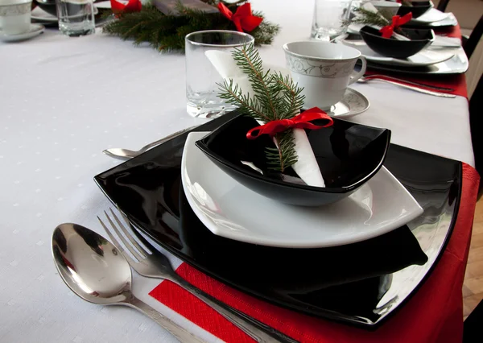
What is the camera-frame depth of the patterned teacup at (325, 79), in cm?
55.6
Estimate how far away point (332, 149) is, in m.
0.37
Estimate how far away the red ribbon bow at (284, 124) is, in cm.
38.2
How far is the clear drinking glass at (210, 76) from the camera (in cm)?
59.2
